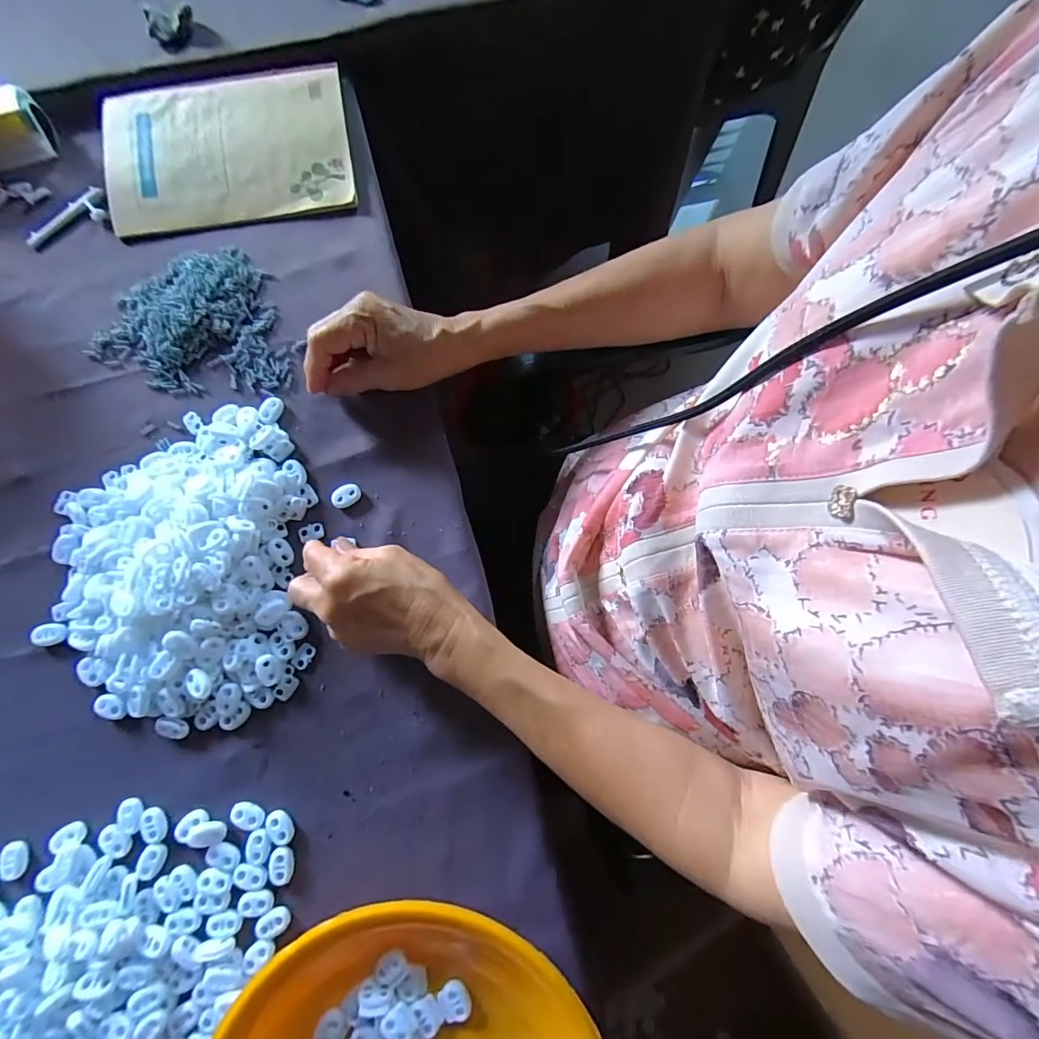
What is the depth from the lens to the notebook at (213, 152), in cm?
40.9
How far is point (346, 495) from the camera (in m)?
0.360
